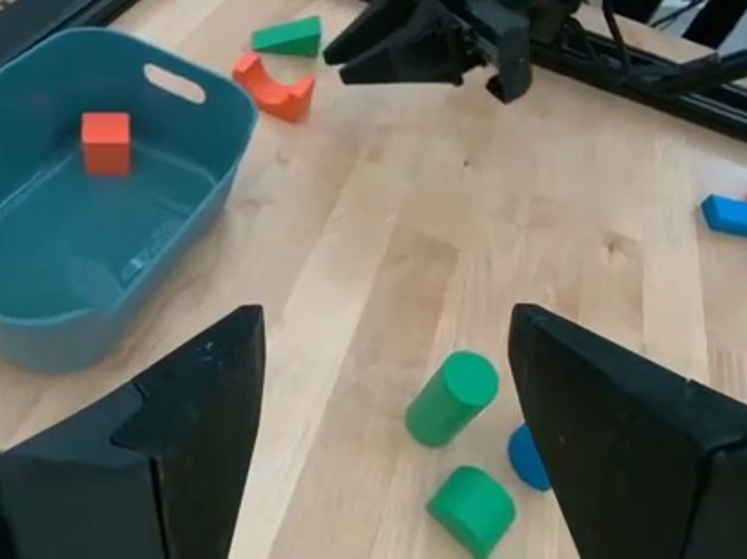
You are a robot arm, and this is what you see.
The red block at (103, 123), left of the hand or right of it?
My answer: left.
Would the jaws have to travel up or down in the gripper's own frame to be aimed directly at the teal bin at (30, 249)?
It's down in the gripper's frame.
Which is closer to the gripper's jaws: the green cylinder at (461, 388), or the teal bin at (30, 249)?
My pick is the green cylinder.
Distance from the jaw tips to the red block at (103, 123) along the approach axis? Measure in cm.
That'd be 30.0 cm.
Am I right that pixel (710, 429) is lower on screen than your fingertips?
Yes.
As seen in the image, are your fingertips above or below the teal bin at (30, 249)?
In the image, the fingertips are below the teal bin at (30, 249).
